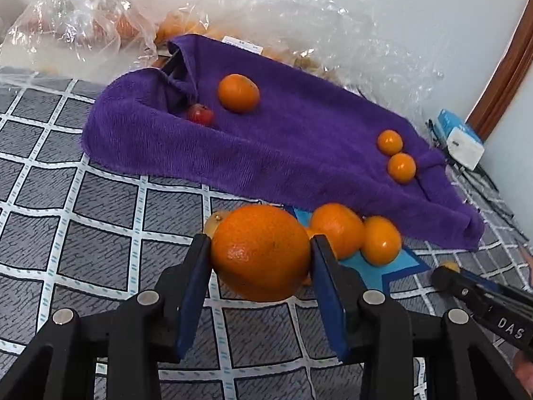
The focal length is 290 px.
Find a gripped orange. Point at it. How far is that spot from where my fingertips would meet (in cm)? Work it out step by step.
Where the fingertips would meet: at (259, 244), depth ~ 13.1 cm
Gripped orange: at (261, 252), depth ~ 10.1 cm
Ahead = object depth - fingertip depth = 10.1 - 13.1 = -3.0 cm
Right of the fingertips ~ 0.1 cm
Down from the fingertips ~ -0.5 cm
Distance = sqrt(ahead**2 + right**2 + down**2) = sqrt((-3.0)**2 + 0.1**2 + (-0.5)**2) = 3.0 cm
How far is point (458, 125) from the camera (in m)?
0.482
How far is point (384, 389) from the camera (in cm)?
4.3
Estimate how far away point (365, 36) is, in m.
0.441
